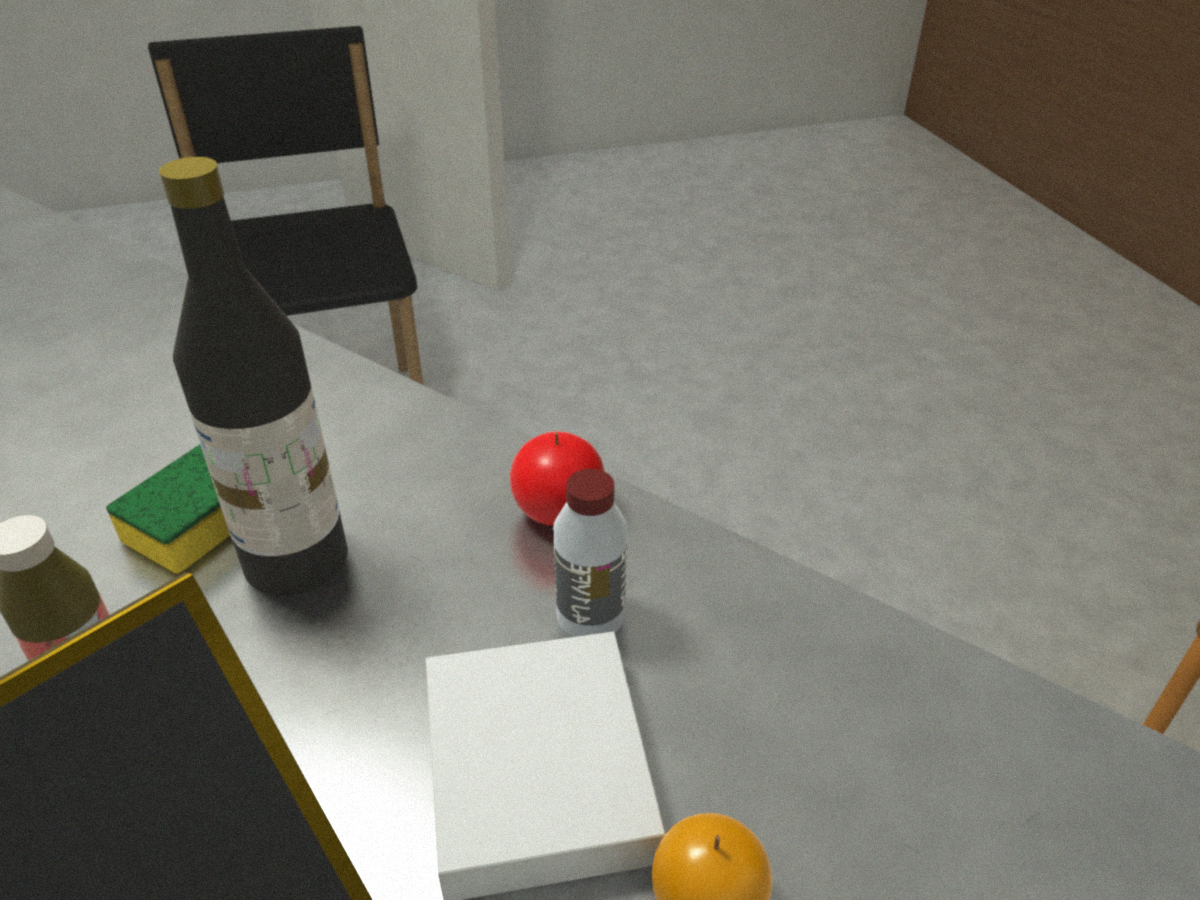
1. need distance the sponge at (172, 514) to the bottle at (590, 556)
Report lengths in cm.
About 31.8 cm
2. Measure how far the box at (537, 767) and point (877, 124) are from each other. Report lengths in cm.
About 386.4 cm
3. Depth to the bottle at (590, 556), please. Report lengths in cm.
About 60.2 cm
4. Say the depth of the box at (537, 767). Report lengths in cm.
About 54.1 cm
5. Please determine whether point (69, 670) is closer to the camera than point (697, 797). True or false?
True
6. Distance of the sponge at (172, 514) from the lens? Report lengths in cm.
About 69.5 cm
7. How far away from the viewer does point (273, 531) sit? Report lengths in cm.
About 64.4 cm
